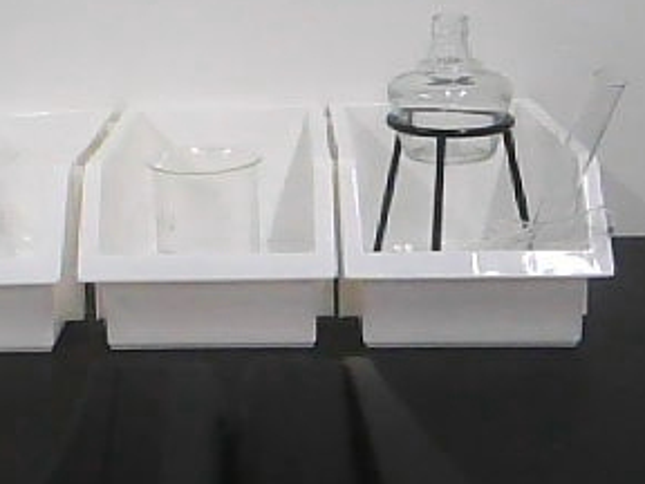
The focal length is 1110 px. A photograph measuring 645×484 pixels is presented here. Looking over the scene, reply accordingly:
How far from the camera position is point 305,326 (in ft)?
2.228

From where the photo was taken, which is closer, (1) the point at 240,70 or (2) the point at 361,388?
(2) the point at 361,388

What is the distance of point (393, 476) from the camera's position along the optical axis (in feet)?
0.308

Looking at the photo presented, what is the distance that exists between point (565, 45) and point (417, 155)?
0.207 meters

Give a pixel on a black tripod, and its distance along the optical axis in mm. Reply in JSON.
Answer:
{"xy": [440, 193], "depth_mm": 683}

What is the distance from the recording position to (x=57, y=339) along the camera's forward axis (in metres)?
0.693

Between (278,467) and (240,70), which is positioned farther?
(240,70)

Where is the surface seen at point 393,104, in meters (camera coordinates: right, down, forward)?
(0.046, -0.088, 0.716)

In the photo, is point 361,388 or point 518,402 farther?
point 518,402

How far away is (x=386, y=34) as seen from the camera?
32.97 inches

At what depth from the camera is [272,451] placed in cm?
9.9

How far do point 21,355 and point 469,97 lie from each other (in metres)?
0.317

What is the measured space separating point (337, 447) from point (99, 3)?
2.522 feet

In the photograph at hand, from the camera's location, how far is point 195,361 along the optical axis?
2.185 ft

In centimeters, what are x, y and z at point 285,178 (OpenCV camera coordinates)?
(-2.7, -4.8, 84.5)

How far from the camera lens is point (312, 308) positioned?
2.206 feet

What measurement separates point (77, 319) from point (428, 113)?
0.261 meters

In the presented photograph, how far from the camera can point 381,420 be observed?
4.08 inches
